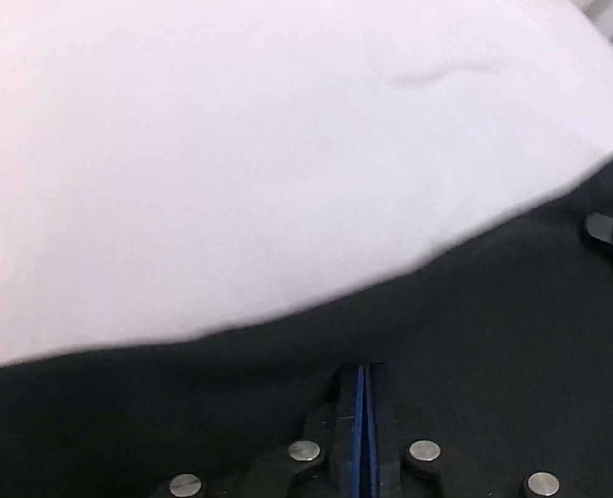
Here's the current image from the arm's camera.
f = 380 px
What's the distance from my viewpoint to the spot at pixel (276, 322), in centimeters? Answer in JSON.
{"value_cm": 12.2}
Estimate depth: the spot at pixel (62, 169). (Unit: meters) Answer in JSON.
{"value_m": 0.116}
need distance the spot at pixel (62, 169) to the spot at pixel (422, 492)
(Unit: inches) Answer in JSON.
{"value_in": 5.8}
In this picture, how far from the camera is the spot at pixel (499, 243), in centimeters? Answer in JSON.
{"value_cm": 17.2}
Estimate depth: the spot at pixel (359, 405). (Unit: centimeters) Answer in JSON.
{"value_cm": 9.7}
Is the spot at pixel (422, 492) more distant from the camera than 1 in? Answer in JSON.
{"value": true}
